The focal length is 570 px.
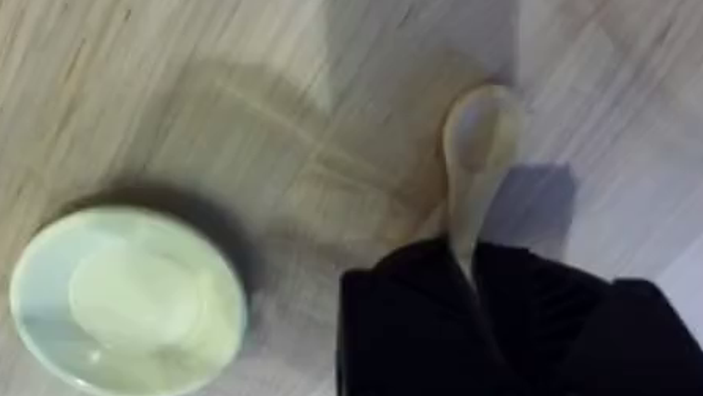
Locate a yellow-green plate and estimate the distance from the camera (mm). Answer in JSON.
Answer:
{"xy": [130, 300], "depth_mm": 202}

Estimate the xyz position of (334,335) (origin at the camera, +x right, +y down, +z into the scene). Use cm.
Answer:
(-0.7, 5.3, 22.2)

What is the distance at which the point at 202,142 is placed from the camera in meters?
0.186

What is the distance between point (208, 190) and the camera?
19.3 cm

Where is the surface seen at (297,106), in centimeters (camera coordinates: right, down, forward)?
(-1.8, -2.9, 18.4)

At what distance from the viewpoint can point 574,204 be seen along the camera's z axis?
20.9 cm

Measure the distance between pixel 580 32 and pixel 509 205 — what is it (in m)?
0.061

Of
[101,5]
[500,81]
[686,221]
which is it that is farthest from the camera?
[686,221]

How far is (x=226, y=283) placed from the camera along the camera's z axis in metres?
0.198

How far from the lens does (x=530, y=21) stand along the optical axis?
0.181m

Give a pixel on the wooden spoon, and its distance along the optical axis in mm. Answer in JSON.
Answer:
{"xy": [478, 156], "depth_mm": 193}

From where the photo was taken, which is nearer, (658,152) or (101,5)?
(101,5)

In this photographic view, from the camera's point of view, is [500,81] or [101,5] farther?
[500,81]

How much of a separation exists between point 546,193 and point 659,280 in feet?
0.209

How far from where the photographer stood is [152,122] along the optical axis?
0.181m

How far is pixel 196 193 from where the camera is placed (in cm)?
19.3

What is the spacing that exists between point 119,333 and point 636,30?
0.204 meters

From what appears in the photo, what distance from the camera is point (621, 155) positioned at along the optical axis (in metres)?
0.203

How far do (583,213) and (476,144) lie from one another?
0.172ft
